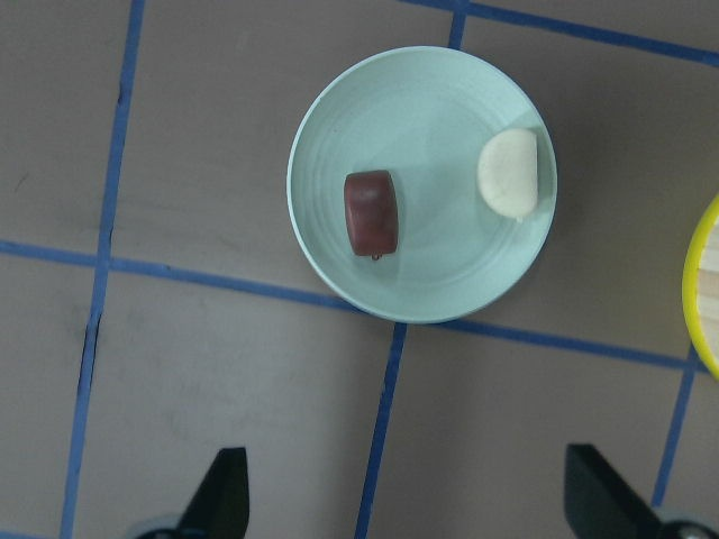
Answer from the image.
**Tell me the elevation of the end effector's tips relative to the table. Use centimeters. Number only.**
26.9

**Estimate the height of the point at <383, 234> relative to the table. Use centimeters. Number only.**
3.1

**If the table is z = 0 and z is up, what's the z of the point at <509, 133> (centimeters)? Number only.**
2.1

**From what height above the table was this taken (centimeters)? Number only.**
42.2

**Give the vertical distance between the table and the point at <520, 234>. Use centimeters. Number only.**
1.7

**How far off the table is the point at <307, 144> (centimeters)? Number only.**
1.6

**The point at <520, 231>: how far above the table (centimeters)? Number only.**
1.6

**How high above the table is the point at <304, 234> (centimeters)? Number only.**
2.5

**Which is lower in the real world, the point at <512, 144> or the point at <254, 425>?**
point at <254, 425>

